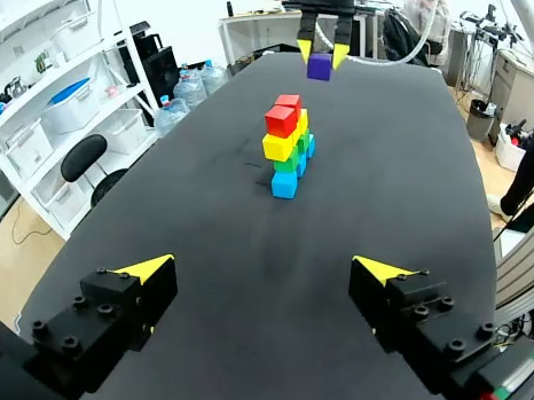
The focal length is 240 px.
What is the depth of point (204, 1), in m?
2.297
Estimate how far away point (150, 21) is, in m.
1.849
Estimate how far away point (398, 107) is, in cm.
49.4
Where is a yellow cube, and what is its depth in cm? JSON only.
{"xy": [277, 148], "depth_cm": 31.4}
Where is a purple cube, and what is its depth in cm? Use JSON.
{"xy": [321, 62], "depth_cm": 28.7}
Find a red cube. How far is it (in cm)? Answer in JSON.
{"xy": [280, 119], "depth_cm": 30.0}
